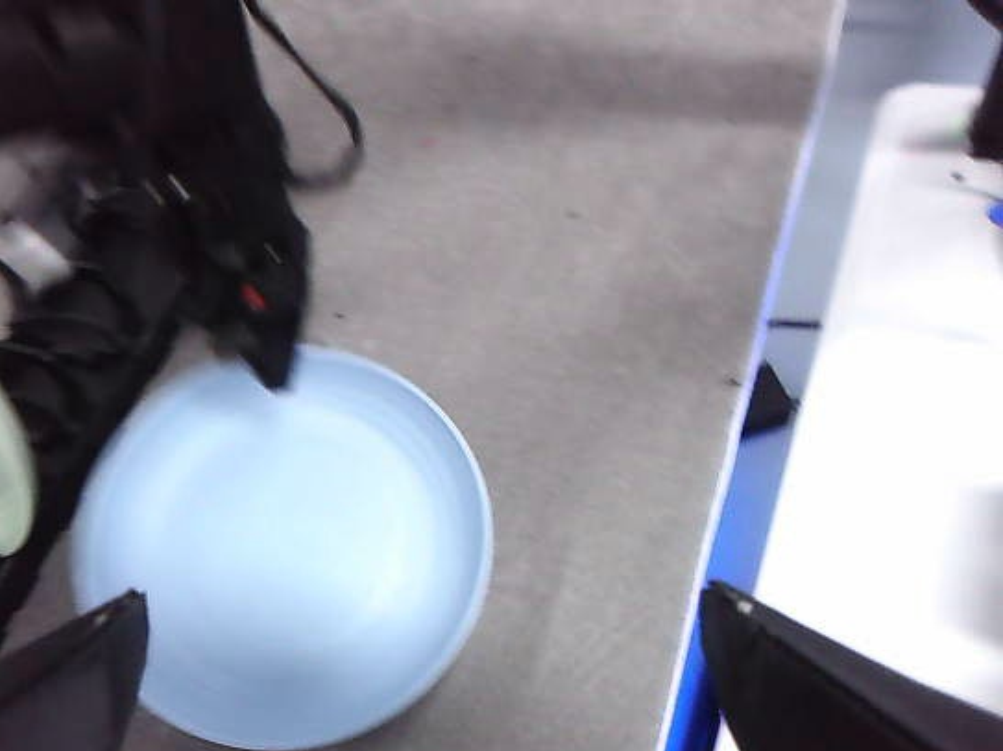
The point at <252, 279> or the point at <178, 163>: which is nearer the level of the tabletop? The point at <252, 279>.
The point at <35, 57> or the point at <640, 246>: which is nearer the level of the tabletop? The point at <640, 246>.
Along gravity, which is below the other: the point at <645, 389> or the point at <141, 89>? The point at <645, 389>.
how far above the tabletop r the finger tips 291 millimeters.
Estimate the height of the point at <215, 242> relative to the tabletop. 161 millimeters.
